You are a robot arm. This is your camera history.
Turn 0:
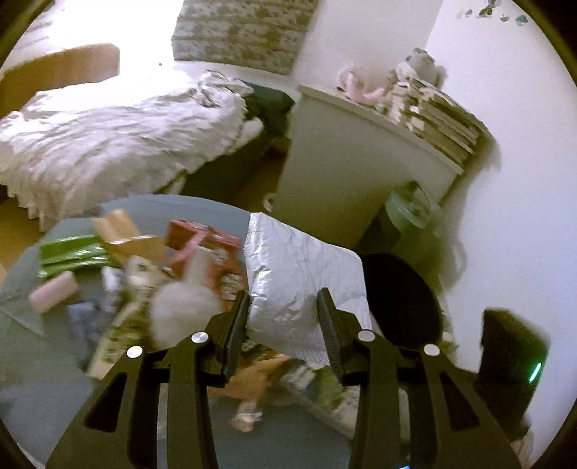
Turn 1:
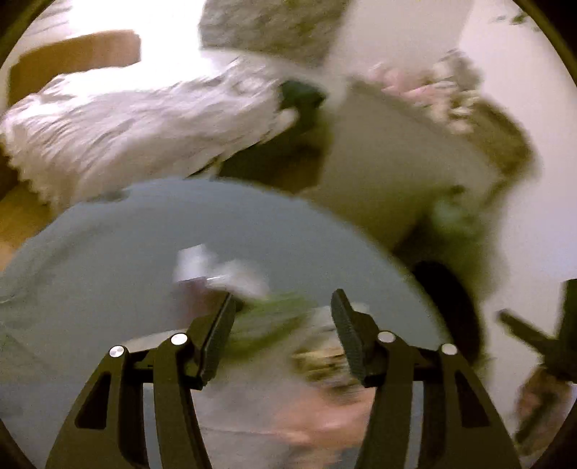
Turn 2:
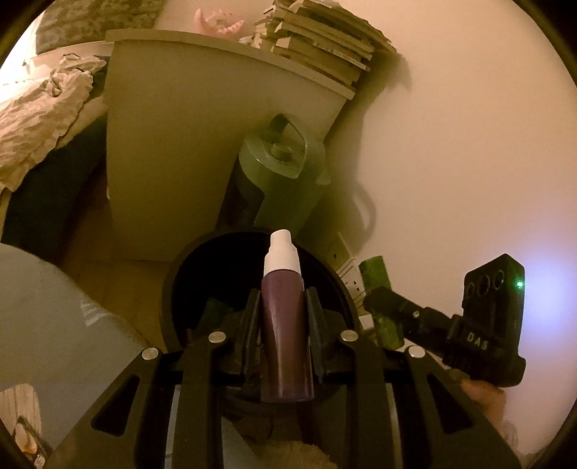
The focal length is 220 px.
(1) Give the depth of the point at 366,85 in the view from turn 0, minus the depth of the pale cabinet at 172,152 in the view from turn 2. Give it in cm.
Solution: 79.7 cm
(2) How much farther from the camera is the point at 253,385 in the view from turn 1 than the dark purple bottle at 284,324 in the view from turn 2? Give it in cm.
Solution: 4.2 cm
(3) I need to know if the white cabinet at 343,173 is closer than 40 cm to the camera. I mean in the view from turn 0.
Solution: Nope
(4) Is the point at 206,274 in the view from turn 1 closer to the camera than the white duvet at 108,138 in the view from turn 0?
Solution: Yep
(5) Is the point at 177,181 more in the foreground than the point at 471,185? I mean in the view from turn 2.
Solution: Nope
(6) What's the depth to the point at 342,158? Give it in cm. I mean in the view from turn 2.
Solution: 52.7 cm
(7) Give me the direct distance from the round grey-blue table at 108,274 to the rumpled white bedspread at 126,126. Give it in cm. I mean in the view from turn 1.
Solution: 53.3 cm
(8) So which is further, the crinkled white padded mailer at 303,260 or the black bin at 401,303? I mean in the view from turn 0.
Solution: The black bin
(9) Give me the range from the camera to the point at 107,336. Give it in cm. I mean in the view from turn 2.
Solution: 11.4 cm
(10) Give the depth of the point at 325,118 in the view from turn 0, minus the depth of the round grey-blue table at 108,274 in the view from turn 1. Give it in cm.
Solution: 40.9 cm
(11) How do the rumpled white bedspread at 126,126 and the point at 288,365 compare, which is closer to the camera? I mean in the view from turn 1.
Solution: The point at 288,365
